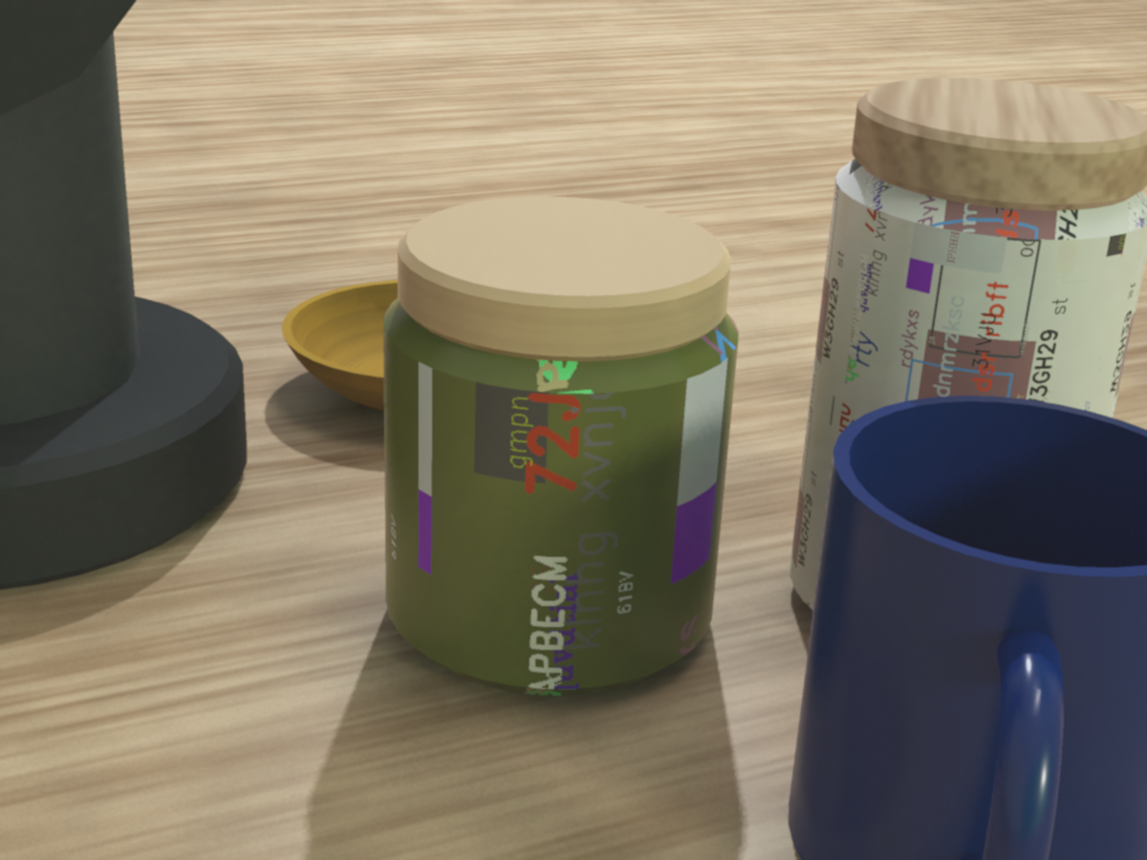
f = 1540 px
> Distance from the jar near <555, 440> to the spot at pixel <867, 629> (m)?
0.083m
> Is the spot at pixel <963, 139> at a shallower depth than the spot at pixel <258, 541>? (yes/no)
yes
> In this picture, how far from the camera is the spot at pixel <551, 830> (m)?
0.322m
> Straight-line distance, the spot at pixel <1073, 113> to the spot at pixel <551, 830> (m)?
0.200m
